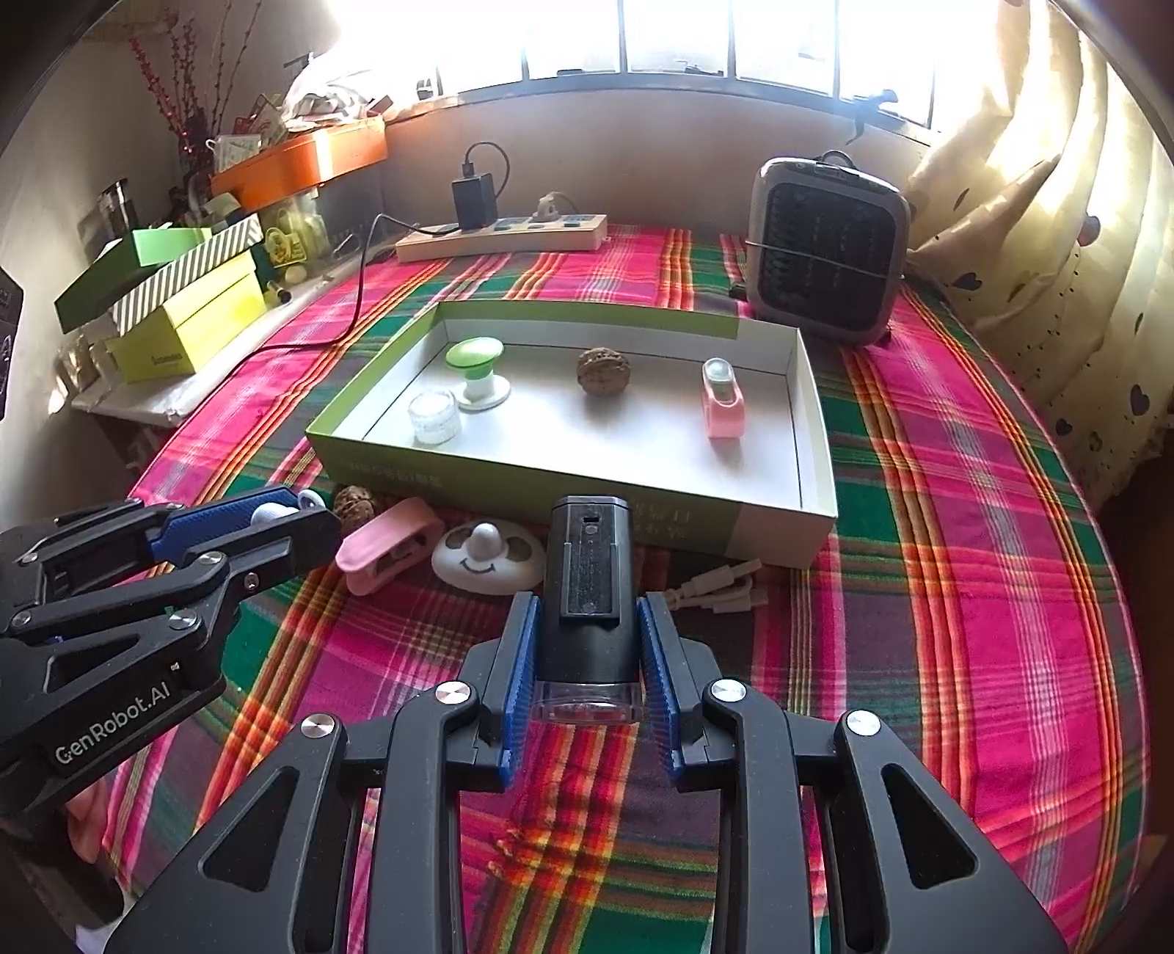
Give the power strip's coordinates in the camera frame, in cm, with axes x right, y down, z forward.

(-1.1, -27.7, 42.7)

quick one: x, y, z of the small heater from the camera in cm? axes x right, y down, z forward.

(16.7, -17.9, 23.6)

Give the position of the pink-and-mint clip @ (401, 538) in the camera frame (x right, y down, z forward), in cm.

(-7.2, 1.8, 17.0)

